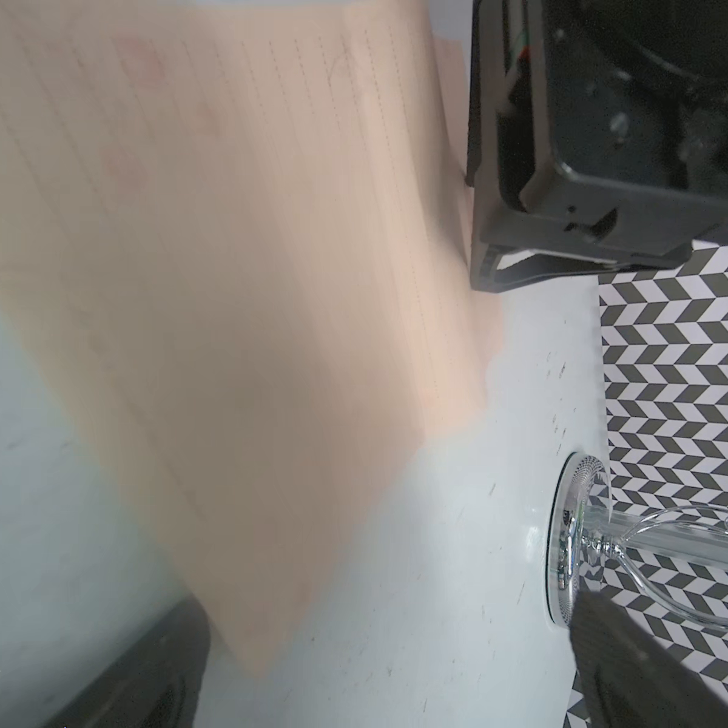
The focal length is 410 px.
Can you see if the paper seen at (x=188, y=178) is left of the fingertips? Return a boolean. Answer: true
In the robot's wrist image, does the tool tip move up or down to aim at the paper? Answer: up
